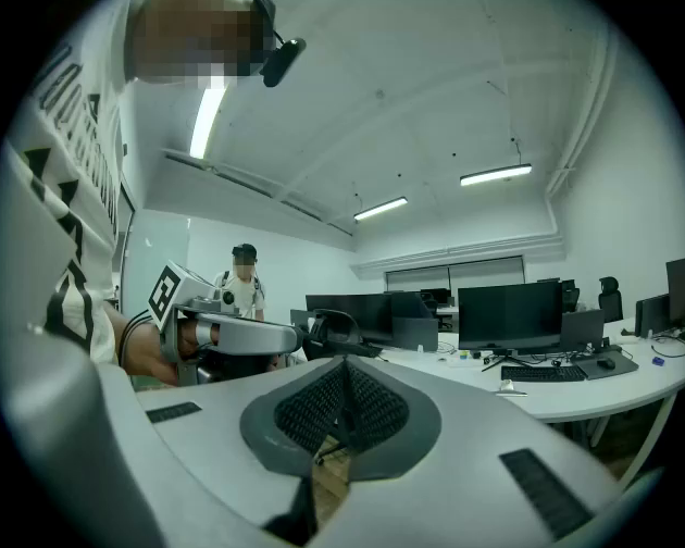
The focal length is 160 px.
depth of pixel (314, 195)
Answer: 361.7 centimeters
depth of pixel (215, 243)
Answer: 238.1 centimeters
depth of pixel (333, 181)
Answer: 317.2 centimeters
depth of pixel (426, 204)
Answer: 364.3 centimeters
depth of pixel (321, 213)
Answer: 436.9 centimeters
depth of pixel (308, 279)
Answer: 366.3 centimeters
